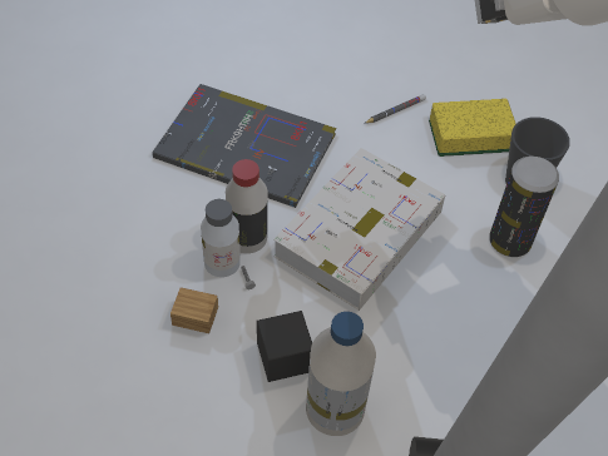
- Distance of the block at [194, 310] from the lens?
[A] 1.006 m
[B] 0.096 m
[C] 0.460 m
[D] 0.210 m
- [A]
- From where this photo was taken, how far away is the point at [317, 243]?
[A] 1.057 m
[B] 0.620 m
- [A]
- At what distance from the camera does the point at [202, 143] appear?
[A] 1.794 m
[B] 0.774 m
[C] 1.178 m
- [C]
